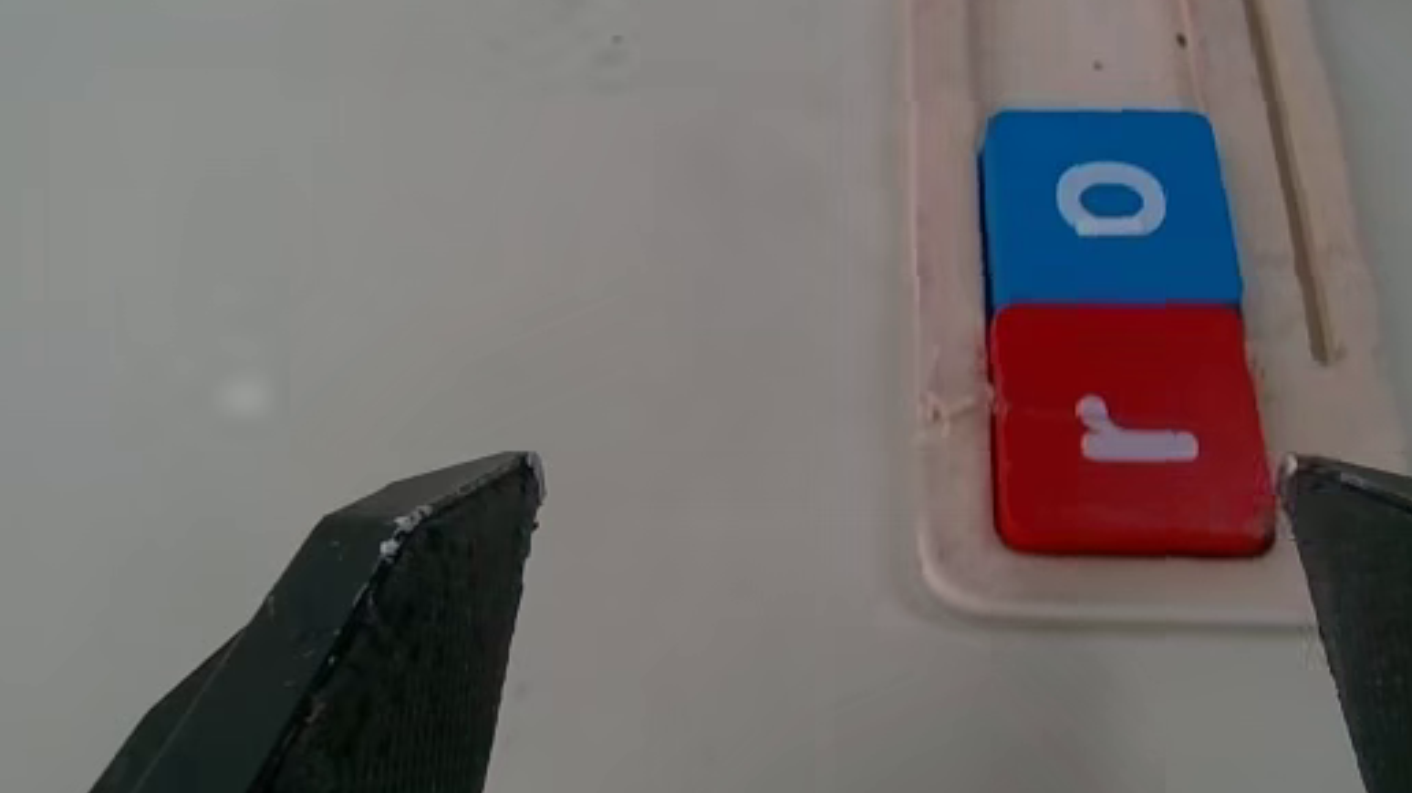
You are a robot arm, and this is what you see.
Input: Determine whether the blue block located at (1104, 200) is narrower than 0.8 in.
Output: no
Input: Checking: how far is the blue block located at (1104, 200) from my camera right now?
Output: Looks like 143 mm.
